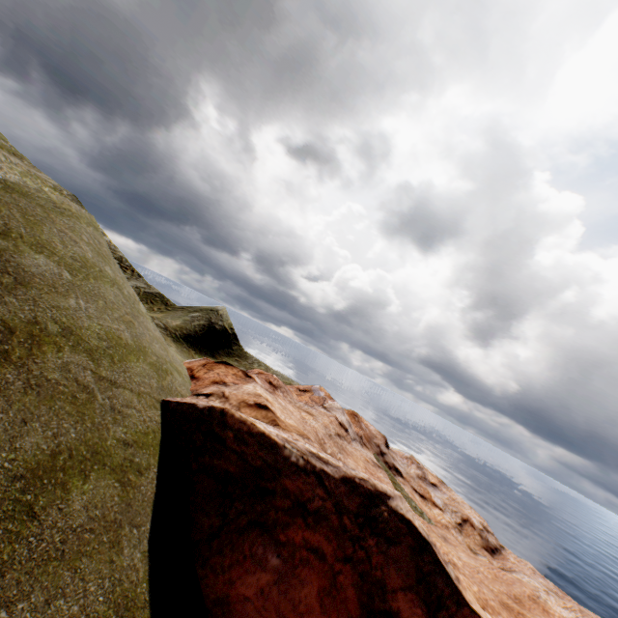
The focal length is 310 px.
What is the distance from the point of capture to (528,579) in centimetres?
2677

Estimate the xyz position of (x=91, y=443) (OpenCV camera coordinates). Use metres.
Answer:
(-6.02, 3.73, 8.55)

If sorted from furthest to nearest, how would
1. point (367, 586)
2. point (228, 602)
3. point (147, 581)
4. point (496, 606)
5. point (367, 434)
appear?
1. point (367, 434)
2. point (496, 606)
3. point (367, 586)
4. point (228, 602)
5. point (147, 581)

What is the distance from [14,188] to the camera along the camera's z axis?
1174cm

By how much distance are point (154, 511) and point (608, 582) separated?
11862cm

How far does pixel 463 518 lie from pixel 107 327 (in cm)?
3548

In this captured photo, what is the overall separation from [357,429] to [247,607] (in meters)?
17.8

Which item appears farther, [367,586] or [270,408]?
[270,408]

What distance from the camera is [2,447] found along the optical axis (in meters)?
6.82

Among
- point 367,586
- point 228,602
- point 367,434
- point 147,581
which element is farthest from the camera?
point 367,434

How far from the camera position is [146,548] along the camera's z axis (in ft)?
28.2

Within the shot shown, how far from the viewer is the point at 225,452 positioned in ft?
36.8

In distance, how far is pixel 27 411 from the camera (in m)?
7.54

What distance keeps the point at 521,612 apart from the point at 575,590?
2688 inches

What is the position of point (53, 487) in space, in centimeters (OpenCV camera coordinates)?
(-602, 420, 729)

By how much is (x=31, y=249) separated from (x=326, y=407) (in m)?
19.1

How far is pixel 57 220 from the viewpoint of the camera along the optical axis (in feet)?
40.0

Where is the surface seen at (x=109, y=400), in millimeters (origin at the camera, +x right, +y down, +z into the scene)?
(-6267, 2868, 9711)

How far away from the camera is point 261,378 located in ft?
63.7

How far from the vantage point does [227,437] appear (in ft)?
37.3

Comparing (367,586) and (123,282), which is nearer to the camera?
(367,586)

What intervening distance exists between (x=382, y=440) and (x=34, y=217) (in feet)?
98.4
